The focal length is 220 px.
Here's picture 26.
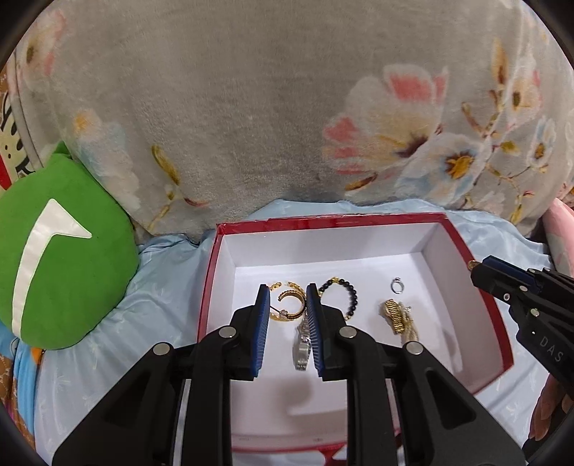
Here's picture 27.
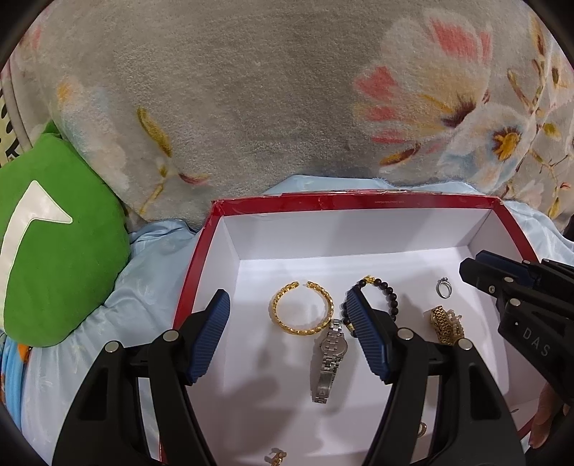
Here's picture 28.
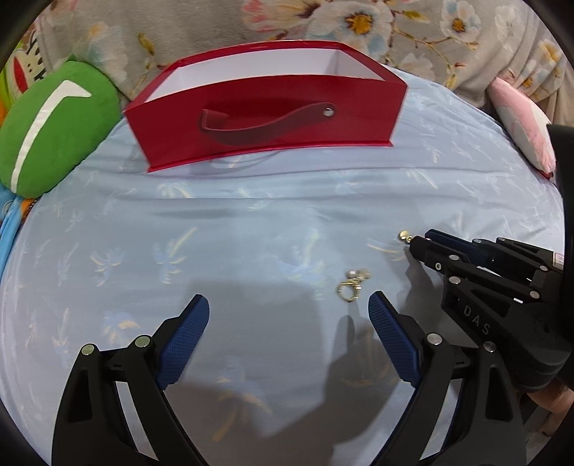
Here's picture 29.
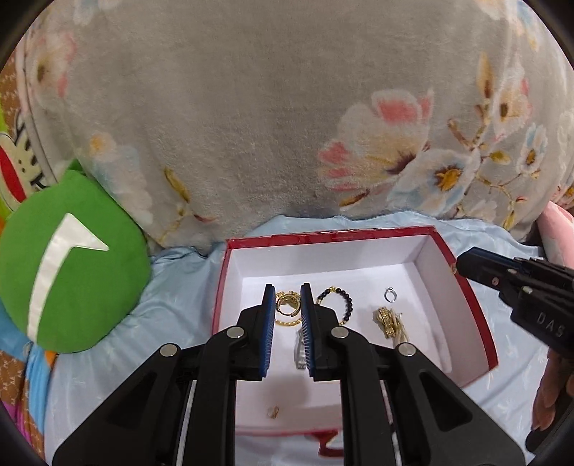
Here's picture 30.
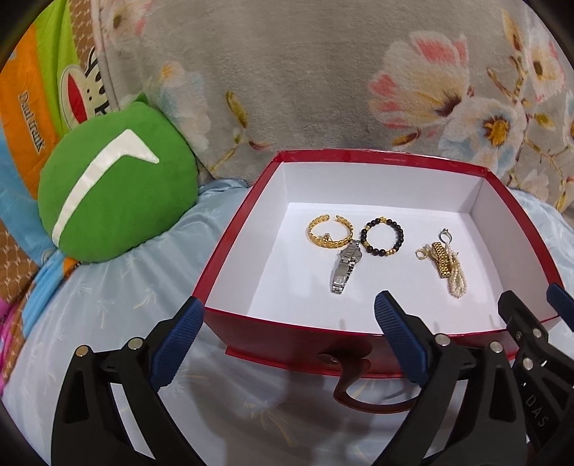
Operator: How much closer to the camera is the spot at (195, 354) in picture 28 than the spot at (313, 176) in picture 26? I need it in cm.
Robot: 19.9 cm
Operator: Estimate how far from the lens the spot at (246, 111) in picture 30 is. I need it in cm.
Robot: 32.3 cm
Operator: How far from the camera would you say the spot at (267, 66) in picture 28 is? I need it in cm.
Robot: 34.5 cm
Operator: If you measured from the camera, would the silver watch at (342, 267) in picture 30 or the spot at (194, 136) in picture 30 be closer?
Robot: the silver watch at (342, 267) in picture 30
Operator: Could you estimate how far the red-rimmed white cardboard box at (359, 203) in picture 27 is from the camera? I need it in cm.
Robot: 19.1 cm
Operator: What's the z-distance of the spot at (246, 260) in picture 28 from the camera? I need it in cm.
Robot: 15.8 cm
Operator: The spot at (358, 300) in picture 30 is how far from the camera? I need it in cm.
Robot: 21.0 cm
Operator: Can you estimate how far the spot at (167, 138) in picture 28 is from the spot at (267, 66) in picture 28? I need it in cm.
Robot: 27.6 cm
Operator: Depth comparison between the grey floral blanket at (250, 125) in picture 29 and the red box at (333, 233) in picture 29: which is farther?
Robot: the red box
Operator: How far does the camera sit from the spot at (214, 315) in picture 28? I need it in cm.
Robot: 13.3 cm
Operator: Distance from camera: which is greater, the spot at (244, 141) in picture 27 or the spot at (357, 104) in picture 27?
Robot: the spot at (244, 141) in picture 27
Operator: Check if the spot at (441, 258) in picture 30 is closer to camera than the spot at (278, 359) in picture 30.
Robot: nope
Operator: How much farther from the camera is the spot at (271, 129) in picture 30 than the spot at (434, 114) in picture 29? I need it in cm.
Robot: 10.6 cm
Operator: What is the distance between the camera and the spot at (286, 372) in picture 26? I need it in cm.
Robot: 21.8 cm
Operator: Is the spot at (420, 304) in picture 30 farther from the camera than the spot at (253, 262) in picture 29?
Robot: nope
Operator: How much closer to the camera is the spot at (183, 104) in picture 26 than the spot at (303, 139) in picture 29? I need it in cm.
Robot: 7.4 cm
